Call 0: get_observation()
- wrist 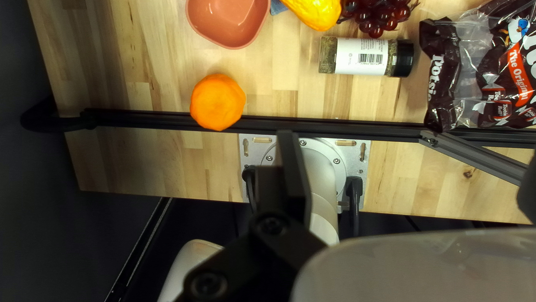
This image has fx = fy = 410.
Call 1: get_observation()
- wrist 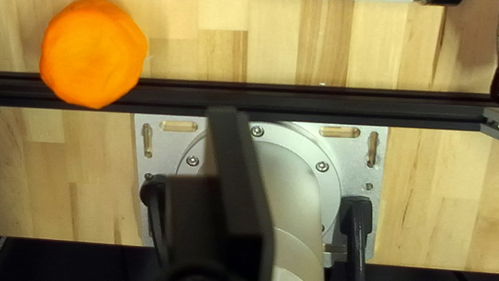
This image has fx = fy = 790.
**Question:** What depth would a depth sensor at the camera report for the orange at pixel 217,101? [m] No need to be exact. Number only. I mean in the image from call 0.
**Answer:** 0.52

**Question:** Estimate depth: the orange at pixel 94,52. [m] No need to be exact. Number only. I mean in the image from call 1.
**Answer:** 0.52

